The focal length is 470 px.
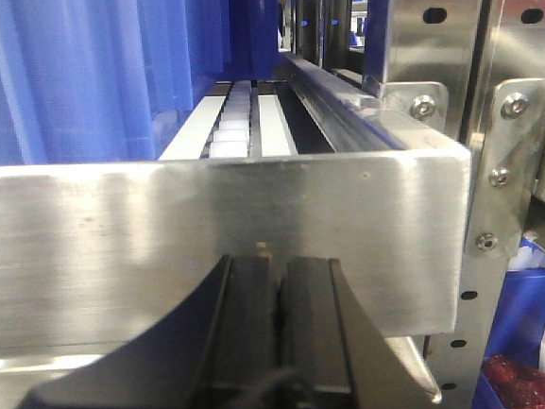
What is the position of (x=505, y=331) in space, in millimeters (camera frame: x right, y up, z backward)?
(451, -244, -922)

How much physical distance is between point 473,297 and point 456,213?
0.229 metres

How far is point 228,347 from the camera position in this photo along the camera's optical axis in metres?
0.080

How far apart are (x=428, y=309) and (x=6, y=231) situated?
14.3cm

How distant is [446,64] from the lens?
0.848ft

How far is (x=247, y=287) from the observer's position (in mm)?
102

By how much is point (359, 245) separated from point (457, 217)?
38 millimetres

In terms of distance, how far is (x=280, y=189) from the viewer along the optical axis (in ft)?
0.433

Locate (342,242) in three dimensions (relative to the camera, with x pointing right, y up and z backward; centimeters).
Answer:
(2.1, -1.1, -14.2)

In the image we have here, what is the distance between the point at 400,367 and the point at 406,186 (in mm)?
81

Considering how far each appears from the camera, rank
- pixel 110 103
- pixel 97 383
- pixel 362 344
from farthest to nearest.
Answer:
1. pixel 110 103
2. pixel 362 344
3. pixel 97 383

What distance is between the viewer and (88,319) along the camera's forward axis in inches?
6.18

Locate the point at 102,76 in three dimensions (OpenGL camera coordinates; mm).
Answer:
(-64, 49, -175)

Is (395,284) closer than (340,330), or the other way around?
(340,330)

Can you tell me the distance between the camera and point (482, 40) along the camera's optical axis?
258 millimetres

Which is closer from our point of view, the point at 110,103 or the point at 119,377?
the point at 119,377

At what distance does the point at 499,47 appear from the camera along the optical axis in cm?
26.0

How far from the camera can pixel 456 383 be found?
0.392 m

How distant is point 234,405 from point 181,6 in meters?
0.234

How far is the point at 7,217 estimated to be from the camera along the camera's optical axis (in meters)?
0.148

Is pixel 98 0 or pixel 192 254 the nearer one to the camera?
pixel 192 254

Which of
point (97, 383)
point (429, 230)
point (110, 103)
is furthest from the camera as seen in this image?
point (110, 103)

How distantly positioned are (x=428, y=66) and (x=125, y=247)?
194 millimetres
